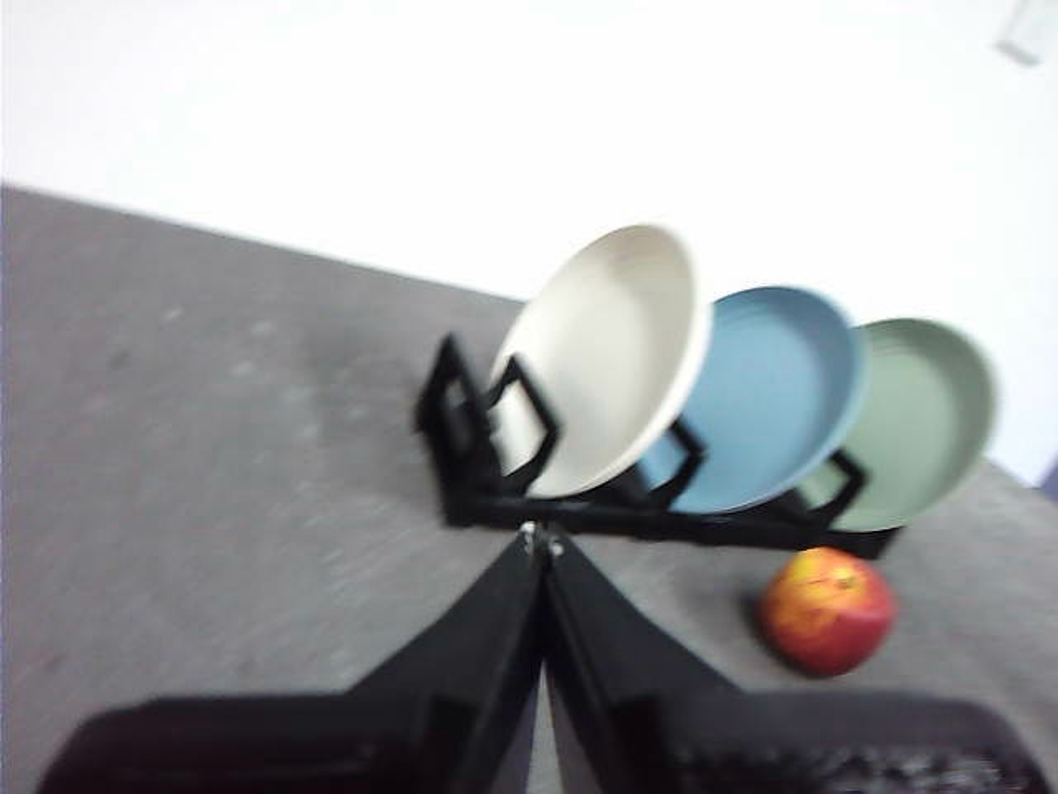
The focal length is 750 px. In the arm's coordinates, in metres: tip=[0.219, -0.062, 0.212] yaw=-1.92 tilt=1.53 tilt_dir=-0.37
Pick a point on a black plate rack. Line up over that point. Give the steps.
Black plate rack: at (480, 495)
Spot straight below the gripper: below the picture
Error right in the picture: about 0.021 m
Error up in the picture: about 0.308 m
Picture right, in the arm's axes = (cos(yaw), sin(yaw)) = (cos(-1.92), sin(-1.92)) = (-0.342, -0.940)
Picture up, in the arm's axes = (-sin(yaw), cos(yaw)) = (0.940, -0.342)
Move = error right * picture right + error up * picture up = 0.021 * (-0.342, -0.940) + 0.308 * (0.940, -0.342) = (0.282, -0.125) m
Goal = tip + move = (0.219, -0.062) + (0.282, -0.125) = (0.501, -0.187) m
Distance to move = sqrt(0.282^2 + (-0.125)^2) = 0.308 m
Lined up before moving (within 0.02 m)? 0.308 >= 0.02, so no
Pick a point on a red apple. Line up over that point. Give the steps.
Red apple: at (829, 607)
Spot straight below the gripper: below the picture
Error right in the picture: about 0.234 m
Error up in the picture: about 0.260 m
Picture right, in the arm's axes = (cos(yaw), sin(yaw)) = (cos(-1.92), sin(-1.92)) = (-0.342, -0.940)
Picture up, in the arm's axes = (-sin(yaw), cos(yaw)) = (0.940, -0.342)
Move = error right * picture right + error up * picture up = 0.234 * (-0.342, -0.940) + 0.260 * (0.940, -0.342) = (0.164, -0.309) m
Goal = tip + move = (0.219, -0.062) + (0.164, -0.309) = (0.383, -0.371) m
Distance to move = sqrt(0.164^2 + (-0.309)^2) = 0.350 m
Lined up before moving (within 0.02 m)? 0.350 >= 0.02, so no
